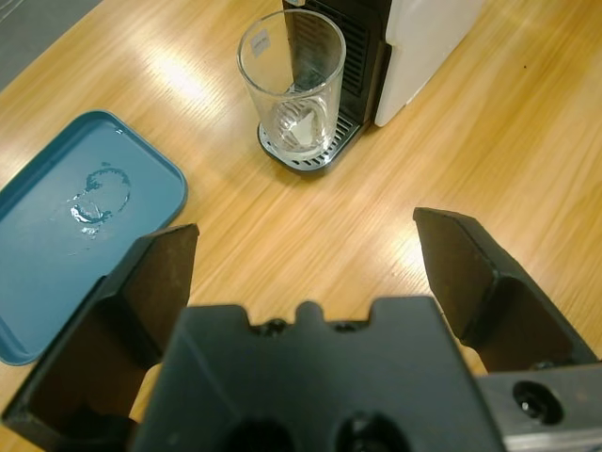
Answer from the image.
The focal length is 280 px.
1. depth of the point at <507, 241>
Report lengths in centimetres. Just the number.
25.2
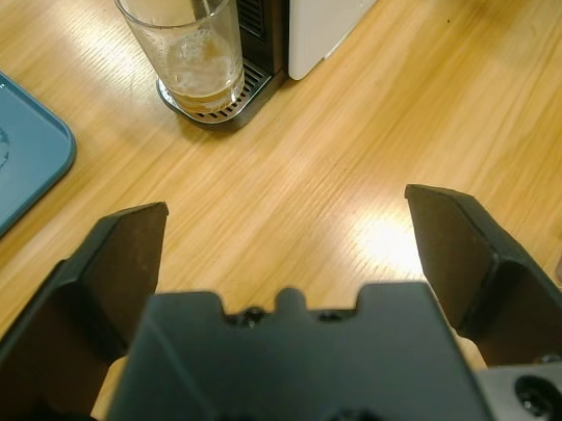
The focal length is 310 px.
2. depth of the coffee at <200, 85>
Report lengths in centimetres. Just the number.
23.0
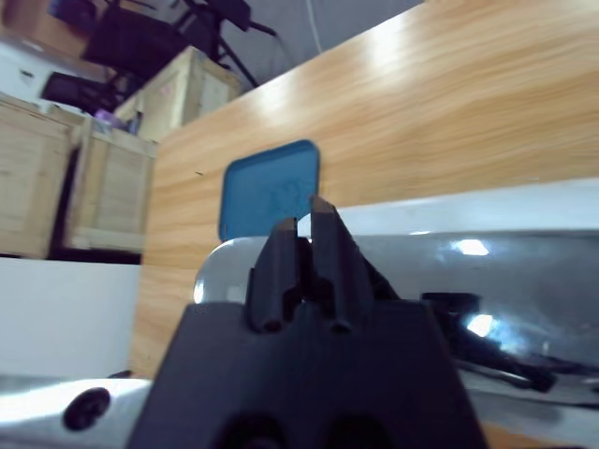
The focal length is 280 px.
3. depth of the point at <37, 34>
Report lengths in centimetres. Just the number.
251.1
